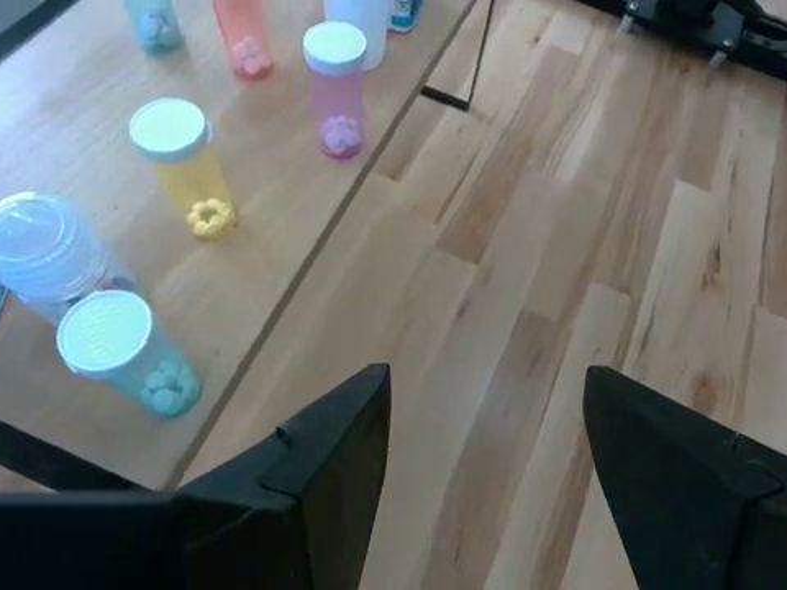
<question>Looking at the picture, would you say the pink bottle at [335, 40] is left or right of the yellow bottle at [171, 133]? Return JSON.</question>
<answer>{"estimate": "right"}</answer>
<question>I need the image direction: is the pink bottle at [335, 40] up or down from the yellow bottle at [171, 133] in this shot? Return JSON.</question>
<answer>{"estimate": "up"}</answer>
